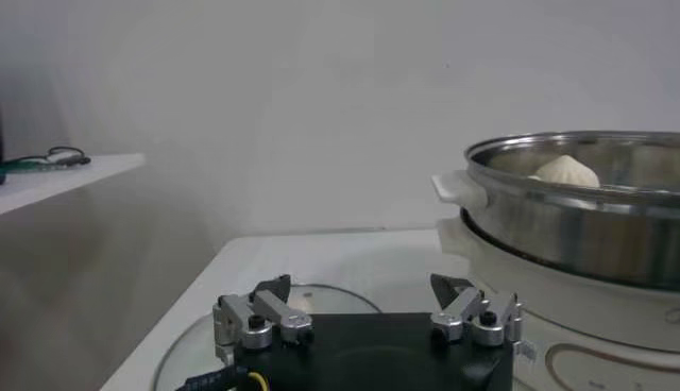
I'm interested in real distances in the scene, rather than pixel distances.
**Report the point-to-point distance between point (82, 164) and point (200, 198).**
231 millimeters.

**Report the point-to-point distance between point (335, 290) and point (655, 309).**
378 millimeters.

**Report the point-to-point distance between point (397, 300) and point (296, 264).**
209 millimeters.

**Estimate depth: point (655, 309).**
252 millimeters.

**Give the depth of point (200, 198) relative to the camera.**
757 millimeters.

